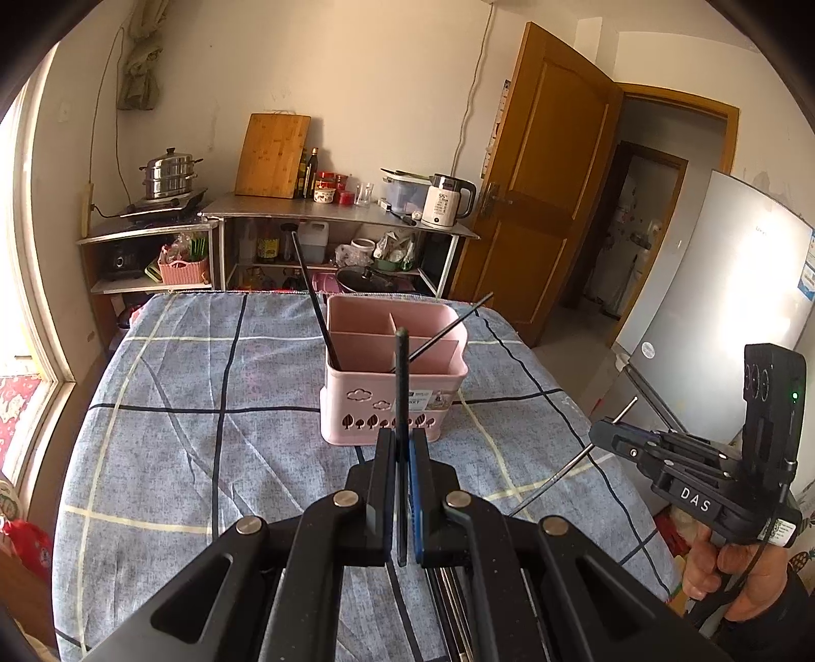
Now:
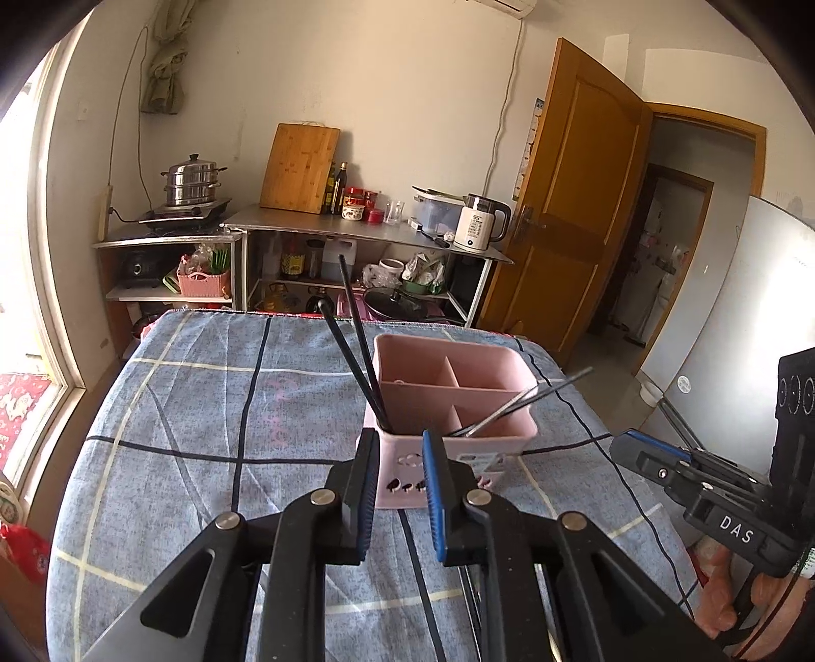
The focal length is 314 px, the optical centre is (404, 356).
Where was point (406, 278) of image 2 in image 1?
[377, 256]
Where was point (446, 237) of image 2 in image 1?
[414, 215]
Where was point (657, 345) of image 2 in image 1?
[631, 316]
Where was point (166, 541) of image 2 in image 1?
[161, 481]
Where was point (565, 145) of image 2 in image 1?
[530, 124]
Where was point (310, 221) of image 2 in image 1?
[284, 206]
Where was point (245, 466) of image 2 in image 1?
[226, 415]
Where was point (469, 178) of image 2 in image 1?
[437, 159]
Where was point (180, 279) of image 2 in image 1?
[161, 268]
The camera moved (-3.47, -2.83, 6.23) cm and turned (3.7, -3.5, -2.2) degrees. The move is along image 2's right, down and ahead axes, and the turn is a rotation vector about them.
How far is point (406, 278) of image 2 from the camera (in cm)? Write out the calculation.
Same point in image 1: (377, 256)
Lens distortion: small
Without the rotation = (377, 256) rotated by (-3.7, 3.5, 2.2) degrees = (400, 278)
Shift in x = 400 − 406 = -6 px, too small to triangulate
Depth ≈ 156.0 cm
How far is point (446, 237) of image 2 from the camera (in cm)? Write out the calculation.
Same point in image 1: (414, 215)
Lens distortion: too large to triangulate
Depth ≈ 130.0 cm
